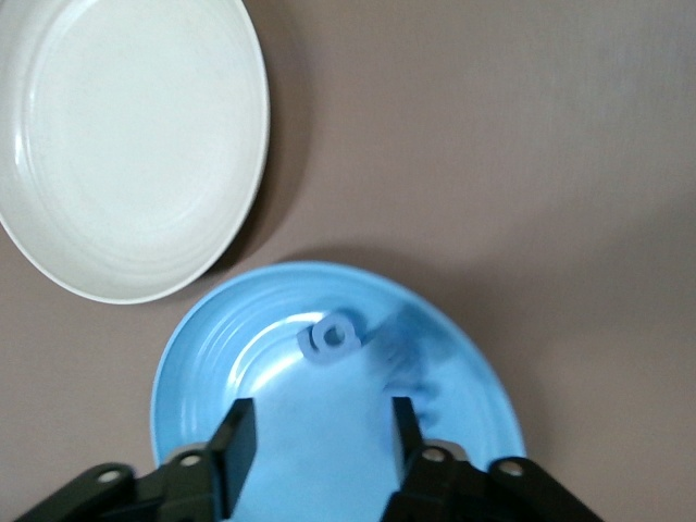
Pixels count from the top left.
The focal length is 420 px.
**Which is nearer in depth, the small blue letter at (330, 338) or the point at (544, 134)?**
the point at (544, 134)

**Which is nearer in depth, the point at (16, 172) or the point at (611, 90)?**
the point at (611, 90)

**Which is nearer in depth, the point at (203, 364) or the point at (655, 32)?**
the point at (655, 32)

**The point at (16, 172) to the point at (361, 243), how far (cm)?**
around 23.4 centimetres

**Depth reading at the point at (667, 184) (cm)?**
around 17.3 centimetres

